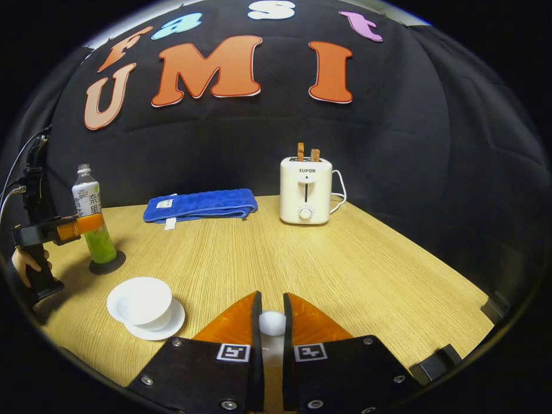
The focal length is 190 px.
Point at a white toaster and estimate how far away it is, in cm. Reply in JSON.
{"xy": [306, 175], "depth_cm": 41.1}
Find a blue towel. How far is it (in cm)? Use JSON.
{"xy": [222, 202], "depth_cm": 55.5}
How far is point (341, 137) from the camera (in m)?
0.596
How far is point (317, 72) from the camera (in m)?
0.461
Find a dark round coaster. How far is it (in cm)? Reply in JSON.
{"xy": [117, 263], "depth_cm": 26.8}
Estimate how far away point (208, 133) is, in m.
0.558
